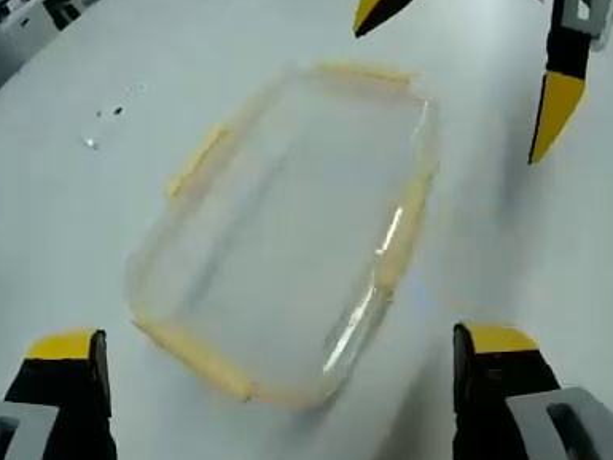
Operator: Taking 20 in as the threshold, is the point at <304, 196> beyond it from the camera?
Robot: Nope.
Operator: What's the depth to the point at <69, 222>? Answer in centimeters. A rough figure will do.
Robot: 26 cm.
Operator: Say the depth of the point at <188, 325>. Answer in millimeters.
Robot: 203 mm.
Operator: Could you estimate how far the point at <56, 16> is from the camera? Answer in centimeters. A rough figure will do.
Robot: 172 cm.
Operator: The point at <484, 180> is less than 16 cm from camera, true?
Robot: Nope.
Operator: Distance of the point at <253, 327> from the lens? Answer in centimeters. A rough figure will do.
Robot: 20 cm.
